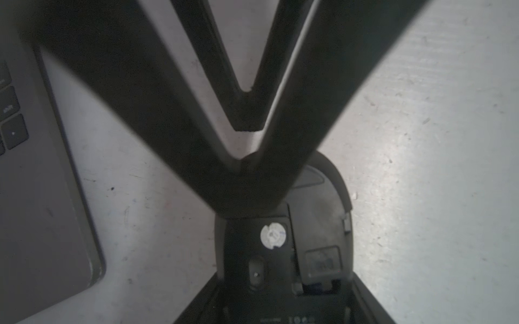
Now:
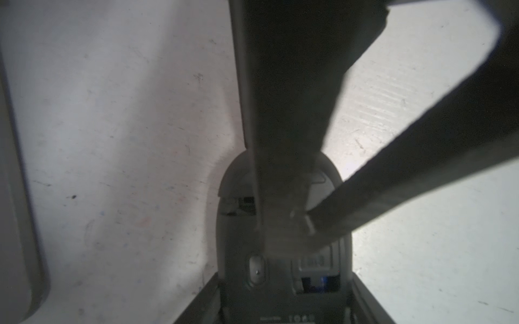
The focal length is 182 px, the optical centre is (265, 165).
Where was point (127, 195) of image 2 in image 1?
[151, 183]
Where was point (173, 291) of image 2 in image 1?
[197, 263]
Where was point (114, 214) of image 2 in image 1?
[143, 200]
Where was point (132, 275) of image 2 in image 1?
[162, 250]
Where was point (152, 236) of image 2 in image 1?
[174, 217]
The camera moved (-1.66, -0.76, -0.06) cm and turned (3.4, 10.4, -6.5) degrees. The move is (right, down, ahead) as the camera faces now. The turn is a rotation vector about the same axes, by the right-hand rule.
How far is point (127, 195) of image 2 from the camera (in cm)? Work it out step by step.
In image 1: (151, 183)
Lens distortion: small
Without the rotation = (151, 183) rotated by (-3.4, -10.4, 6.5) degrees = (95, 180)
Parallax in x = 95 - 127 = -32 px
Pixels from centre = 95 - 265 = -170 px
Depth = (focal length * move right - pixels from centre * move ahead) / parallax = (182 * (-1.66) - (-170) * (-0.06)) / (-32) = (-302.12 - 10.2) / (-32) = -312.32 / (-32) = 9.8 cm
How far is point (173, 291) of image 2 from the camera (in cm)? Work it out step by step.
In image 1: (197, 263)
Lens distortion: small, but non-square pixels can throw off triangulation
Estimated depth ≈ 9.6 cm
